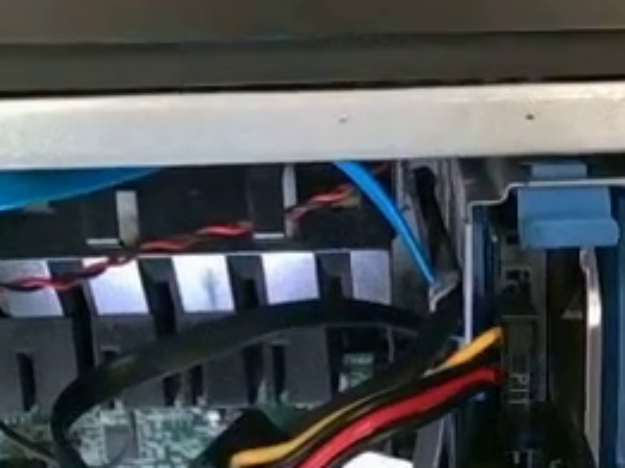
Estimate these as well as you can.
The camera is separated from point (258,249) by 220 mm.
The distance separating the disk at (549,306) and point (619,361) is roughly 47 mm.
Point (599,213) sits 154 mm from the camera.
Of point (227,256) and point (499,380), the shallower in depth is point (499,380).
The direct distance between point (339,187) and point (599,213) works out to 72 mm.
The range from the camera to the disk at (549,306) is 167 mm.
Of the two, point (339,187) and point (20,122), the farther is point (339,187).
